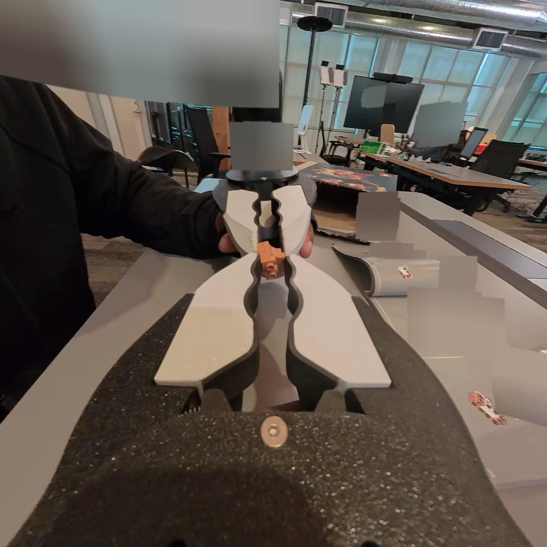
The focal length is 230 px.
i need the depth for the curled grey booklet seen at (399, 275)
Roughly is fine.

29 centimetres

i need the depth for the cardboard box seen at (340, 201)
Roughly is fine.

64 centimetres

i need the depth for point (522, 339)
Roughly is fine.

26 centimetres

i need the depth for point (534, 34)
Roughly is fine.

470 centimetres

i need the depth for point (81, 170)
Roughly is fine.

30 centimetres

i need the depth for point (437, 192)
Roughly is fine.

225 centimetres

